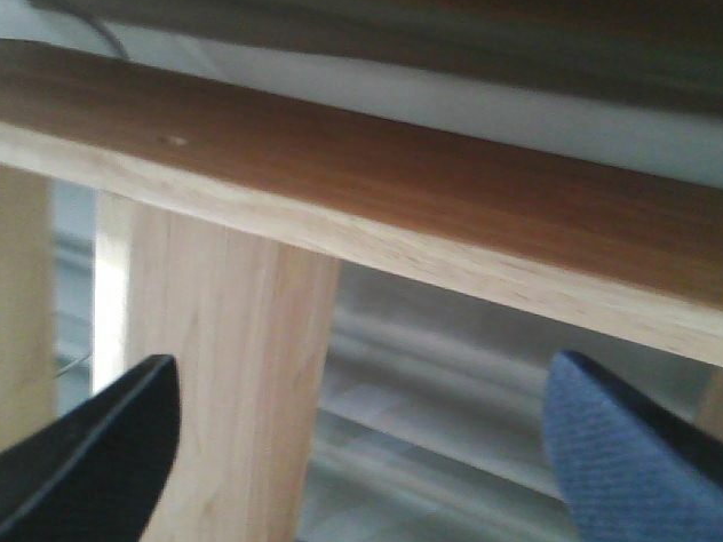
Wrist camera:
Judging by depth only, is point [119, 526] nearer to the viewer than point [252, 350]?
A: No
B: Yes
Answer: B: Yes
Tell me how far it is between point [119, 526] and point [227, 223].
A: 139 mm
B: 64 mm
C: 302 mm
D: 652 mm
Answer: A: 139 mm
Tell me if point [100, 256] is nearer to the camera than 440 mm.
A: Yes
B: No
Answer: A: Yes
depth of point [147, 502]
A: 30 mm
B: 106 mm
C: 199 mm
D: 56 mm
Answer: B: 106 mm
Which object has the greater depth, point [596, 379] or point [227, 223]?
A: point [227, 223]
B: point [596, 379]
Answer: A: point [227, 223]
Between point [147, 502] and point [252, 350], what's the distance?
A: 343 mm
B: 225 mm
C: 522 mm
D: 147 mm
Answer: A: 343 mm
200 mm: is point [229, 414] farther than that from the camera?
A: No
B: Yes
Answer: B: Yes
